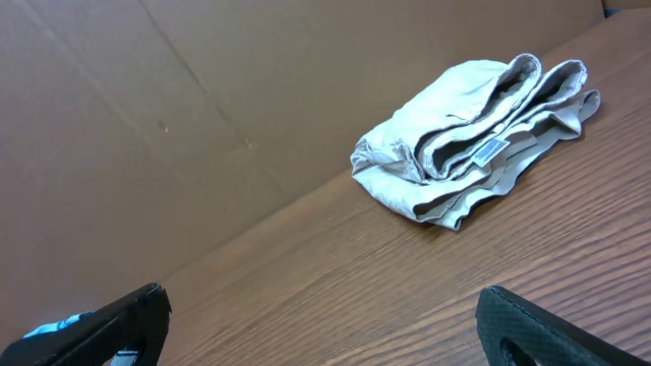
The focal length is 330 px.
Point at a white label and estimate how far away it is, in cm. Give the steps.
Location: (495, 145)
Edge pixels: (475, 163), (502, 140)
Size in the image = √((502 - 475)² + (163 - 140)²) = 35 px
Actual size ≈ 3.7 cm
Depth = focal length · actual size / size in the image = 330 · 3.7 / 35 = 34.9 cm
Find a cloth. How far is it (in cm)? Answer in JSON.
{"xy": [432, 161], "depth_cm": 37.1}
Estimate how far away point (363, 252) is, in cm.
41.0
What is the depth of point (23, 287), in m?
0.69
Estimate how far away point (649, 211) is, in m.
0.26
